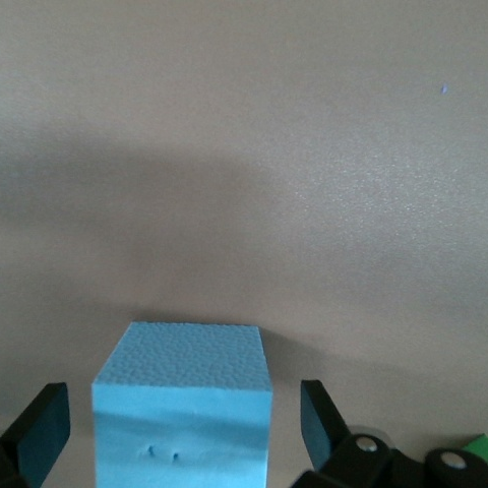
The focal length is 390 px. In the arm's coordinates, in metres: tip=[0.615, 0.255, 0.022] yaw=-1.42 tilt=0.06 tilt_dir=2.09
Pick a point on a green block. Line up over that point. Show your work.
Green block: pixel (483, 446)
Spot straight below the gripper: (184, 388)
Error right in the image ≈ 0.140 m
Error up in the image ≈ -0.040 m
Image right, in the arm's axes = (cos(yaw), sin(yaw)) = (cos(-1.42), sin(-1.42)) = (0.150, -0.989)
Image up, in the arm's axes = (-sin(yaw), cos(yaw)) = (0.989, 0.150)
Move = error right * image right + error up * image up = 0.140 * (0.150, -0.989) + (-0.040) * (0.989, 0.150) = (-0.019, -0.144) m
Target = tip + move = (0.615, 0.255) + (-0.019, -0.144) = (0.596, 0.111) m
Length of the move = sqrt((-0.019)^2 + (-0.144)^2) = 0.145 m
Lined up already (within 0.02 m)? 0.145 >= 0.02, so no
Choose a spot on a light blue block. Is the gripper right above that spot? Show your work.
Light blue block: pixel (182, 390)
Spot straight below the gripper: (184, 388)
Error right in the image ≈ 0.004 m
Error up in the image ≈ 0.017 m
Image right, in the arm's axes = (cos(yaw), sin(yaw)) = (cos(-1.42), sin(-1.42)) = (0.150, -0.989)
Image up, in the arm's axes = (-sin(yaw), cos(yaw)) = (0.989, 0.150)
Move = error right * image right + error up * image up = 0.004 * (0.150, -0.989) + 0.017 * (0.989, 0.150) = (0.017, -0.001) m
Target = tip + move = (0.615, 0.255) + (0.017, -0.001) = (0.632, 0.254) m
Length of the move = sqrt(0.017^2 + (-0.001)^2) = 0.017 m
Lined up (within 0.02 m)? 0.017 < 0.02, so yes
